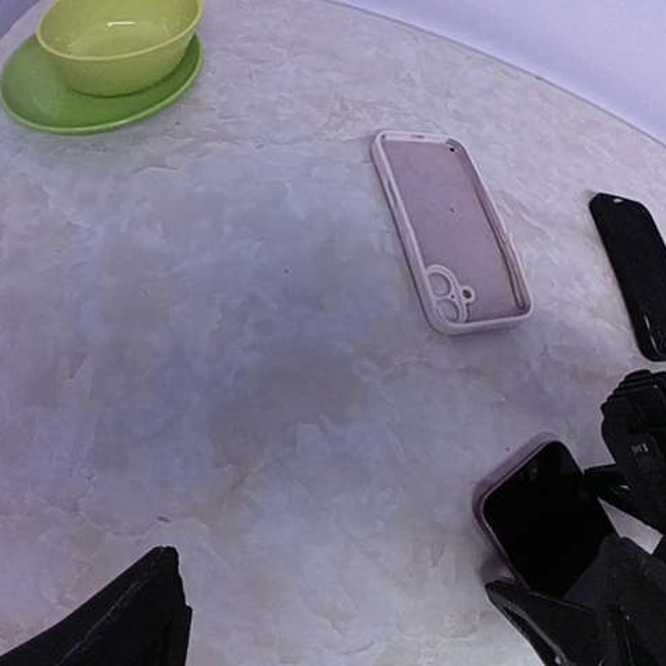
- am I lined up on the pink phone case located at 464,264 to within 1 inch
Answer yes or no.
= no
- Tell me the distance from the viewpoint to the pink phone case located at 464,264. In inches, please.
= 12.1
